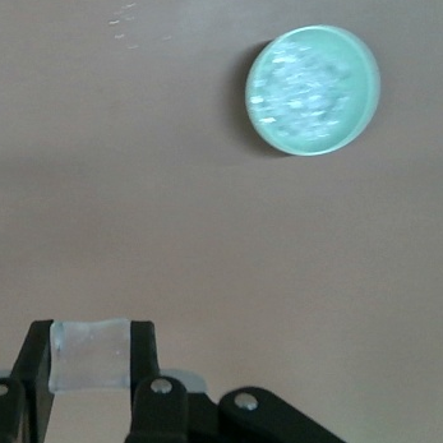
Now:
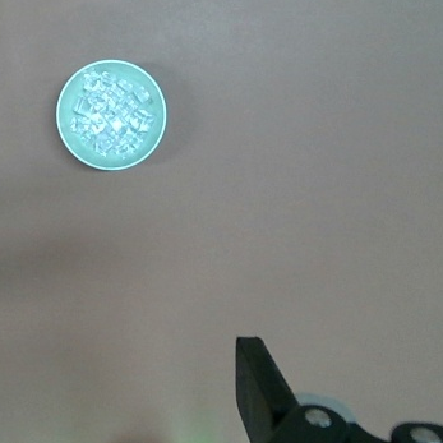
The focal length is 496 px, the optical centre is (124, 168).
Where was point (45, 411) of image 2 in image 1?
hidden
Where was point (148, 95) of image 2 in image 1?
[349, 68]
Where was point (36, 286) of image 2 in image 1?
[199, 290]
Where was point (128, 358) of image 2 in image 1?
[298, 368]
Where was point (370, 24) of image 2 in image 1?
out of view
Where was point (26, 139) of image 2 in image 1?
[196, 121]
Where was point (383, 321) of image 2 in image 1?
out of view
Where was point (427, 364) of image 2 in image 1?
out of view
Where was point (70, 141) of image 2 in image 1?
[260, 122]
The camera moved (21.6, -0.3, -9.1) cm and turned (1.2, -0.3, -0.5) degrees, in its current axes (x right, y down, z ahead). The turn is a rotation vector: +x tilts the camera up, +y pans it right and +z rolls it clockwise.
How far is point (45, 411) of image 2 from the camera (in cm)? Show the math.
Match in image 1: hidden, so can't triangulate
Depth by eye ≈ 71.9 cm
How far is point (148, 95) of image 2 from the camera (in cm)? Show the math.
Match in image 1: (349, 68)
Lens distortion: small
With the camera's turn undone = (349, 68) rotated by (-1.2, 0.3, 0.5) degrees = (352, 81)
Parallax in x = 352 - 148 = 204 px
Pixels from centre = 352 - 124 = 228 px
Depth = (focal length * move right - pixels from centre * move ahead) / parallax = (496 * 21.6 - 228 * (-9.1)) / 204 = (10713.6 - (-2074.8)) / 204 = 12788.4 / 204 = 62.7 cm
